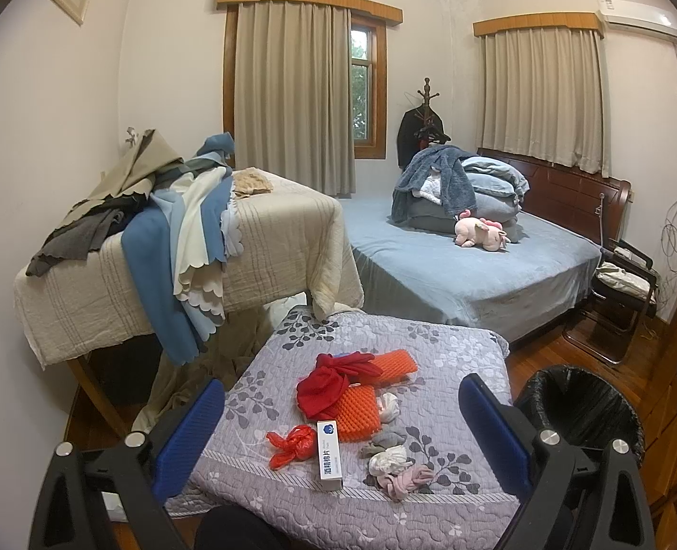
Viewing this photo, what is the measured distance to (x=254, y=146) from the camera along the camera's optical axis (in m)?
2.367

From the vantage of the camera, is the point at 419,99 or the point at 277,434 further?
the point at 419,99

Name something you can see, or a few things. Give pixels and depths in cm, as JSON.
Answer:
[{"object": "grey floral quilt", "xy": [437, 350], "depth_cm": 66.5}, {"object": "crumpled red wrapper", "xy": [289, 445], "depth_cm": 40.4}, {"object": "blue bed", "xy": [461, 269], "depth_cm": 116.6}]

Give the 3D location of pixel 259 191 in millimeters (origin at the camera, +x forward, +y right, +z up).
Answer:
(853, -242, 260)

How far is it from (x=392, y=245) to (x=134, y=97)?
2521mm

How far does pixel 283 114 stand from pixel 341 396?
2.553 meters

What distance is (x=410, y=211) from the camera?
1.787 meters

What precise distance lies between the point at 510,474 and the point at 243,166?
8.933 ft

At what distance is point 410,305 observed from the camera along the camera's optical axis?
1101mm

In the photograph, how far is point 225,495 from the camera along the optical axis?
13.44 inches

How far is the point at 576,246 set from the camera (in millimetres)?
1571

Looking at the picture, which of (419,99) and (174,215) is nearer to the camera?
(174,215)

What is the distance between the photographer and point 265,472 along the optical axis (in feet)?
1.270

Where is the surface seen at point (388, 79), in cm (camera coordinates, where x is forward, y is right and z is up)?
(262.4, 52.8, 212.8)

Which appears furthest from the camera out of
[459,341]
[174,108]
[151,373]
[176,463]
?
[174,108]

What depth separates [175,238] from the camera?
599 mm

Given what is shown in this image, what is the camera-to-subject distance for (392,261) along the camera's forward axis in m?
1.282

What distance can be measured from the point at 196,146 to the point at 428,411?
2.652 m
